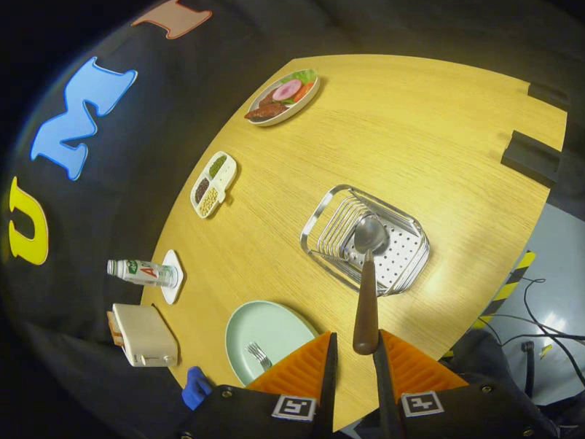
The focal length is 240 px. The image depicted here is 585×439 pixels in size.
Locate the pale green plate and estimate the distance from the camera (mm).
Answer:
[268,328], 312 mm

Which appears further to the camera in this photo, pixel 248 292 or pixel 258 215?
pixel 258 215

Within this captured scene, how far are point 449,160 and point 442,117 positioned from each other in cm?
8.9

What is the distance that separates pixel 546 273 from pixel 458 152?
2.750 feet

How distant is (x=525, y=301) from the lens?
0.509 metres

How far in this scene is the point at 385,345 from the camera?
0.102m

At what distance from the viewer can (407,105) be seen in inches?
11.72

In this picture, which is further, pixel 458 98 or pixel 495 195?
pixel 458 98

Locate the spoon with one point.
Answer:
(366, 291)

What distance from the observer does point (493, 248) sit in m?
0.171

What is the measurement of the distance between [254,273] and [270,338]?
122mm

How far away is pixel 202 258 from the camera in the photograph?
1.660 ft

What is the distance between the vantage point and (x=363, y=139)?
0.326 metres

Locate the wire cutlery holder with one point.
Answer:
[400, 257]

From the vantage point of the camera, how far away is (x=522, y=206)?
15.9cm

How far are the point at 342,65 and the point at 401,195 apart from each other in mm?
457

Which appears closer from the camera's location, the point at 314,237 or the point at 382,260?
the point at 382,260

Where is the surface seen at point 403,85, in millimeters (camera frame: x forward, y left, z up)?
(319, -167, 273)

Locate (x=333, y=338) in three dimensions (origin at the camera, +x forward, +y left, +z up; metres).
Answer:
(0.121, -0.020, -0.079)

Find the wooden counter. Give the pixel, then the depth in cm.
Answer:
[406, 138], 28.0 cm

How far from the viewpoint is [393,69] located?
1.149 ft
